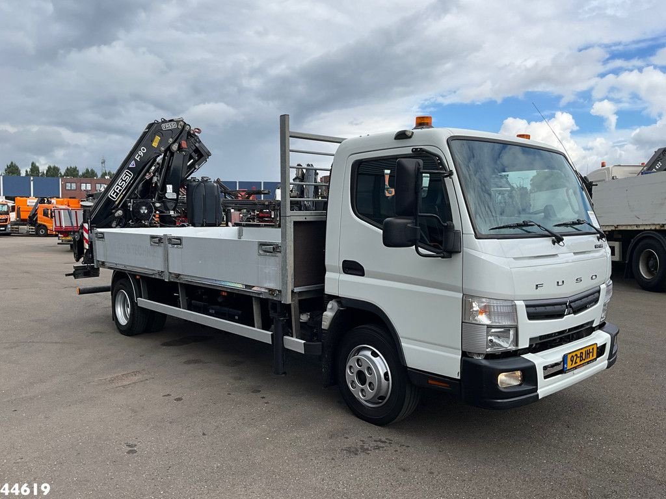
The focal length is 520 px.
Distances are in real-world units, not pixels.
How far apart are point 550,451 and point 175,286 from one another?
4786 mm

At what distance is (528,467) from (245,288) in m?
2.88

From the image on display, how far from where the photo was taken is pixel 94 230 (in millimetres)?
8055

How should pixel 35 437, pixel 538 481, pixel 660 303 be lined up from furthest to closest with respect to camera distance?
pixel 660 303 > pixel 35 437 > pixel 538 481

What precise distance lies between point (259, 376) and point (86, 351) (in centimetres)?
261

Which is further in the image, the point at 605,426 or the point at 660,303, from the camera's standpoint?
the point at 660,303

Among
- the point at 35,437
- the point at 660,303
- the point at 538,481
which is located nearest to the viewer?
the point at 538,481

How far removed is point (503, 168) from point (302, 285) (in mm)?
1961

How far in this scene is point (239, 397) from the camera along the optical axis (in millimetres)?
4914

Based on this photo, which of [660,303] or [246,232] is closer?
[246,232]

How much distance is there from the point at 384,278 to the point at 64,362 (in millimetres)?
4321

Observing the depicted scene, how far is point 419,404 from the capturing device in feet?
15.2

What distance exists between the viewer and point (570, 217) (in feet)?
13.4

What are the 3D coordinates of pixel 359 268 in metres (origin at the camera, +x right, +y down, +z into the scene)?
(0.22, 0.15, 4.16)

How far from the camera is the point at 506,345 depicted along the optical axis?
3422 mm

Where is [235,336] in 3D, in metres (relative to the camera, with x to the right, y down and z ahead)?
(-1.39, 1.23, 7.34)

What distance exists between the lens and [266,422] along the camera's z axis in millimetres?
4305

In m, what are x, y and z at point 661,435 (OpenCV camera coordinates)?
(2.53, 1.43, 4.00)

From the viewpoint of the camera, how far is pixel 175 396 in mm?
4961

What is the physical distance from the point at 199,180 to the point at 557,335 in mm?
10321

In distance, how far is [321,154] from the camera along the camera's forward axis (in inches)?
197

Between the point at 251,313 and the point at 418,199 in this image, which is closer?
the point at 418,199

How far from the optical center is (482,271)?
3.38 m
